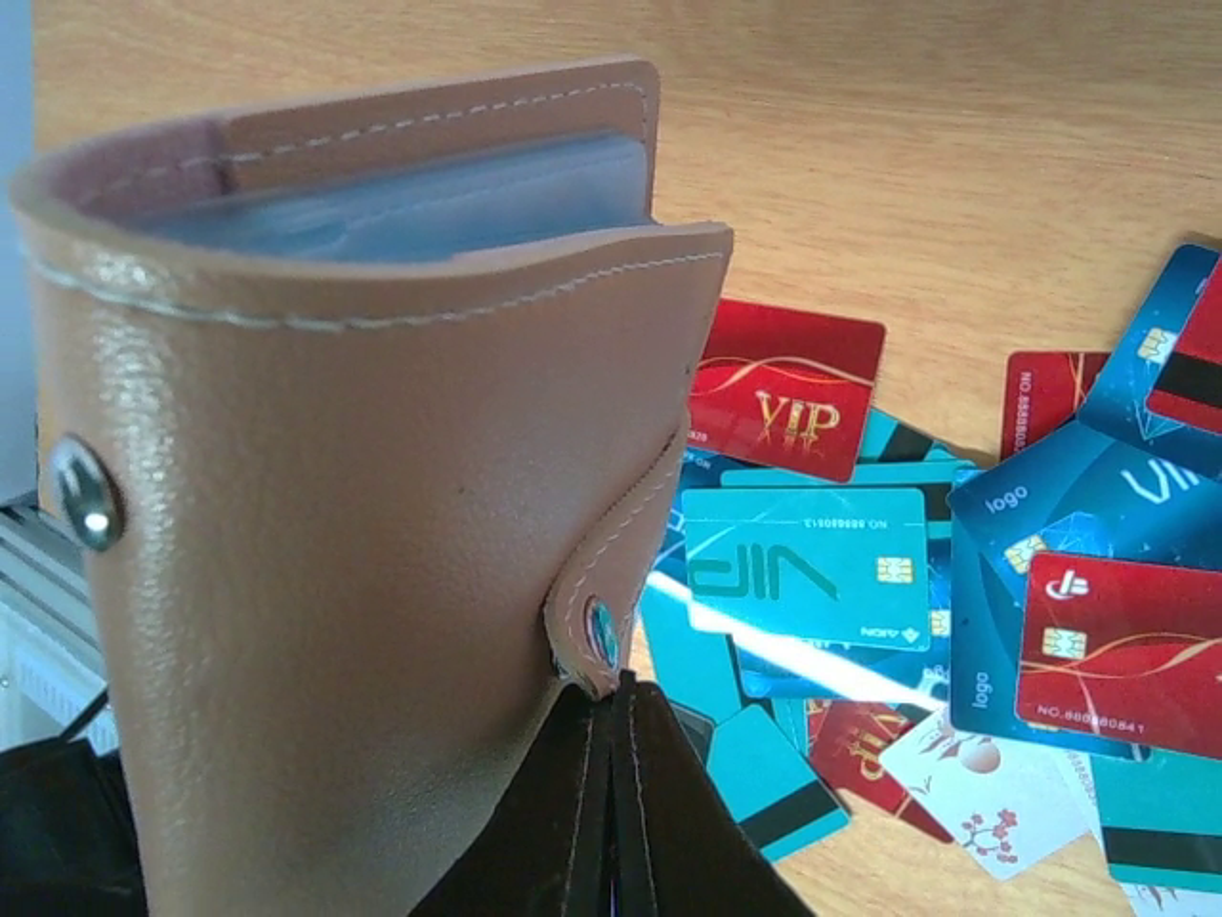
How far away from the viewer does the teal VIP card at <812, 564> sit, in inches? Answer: It's roughly 10.2in from the lens.
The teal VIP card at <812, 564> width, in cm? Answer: 5.3cm
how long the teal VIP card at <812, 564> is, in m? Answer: I'd guess 0.084m.
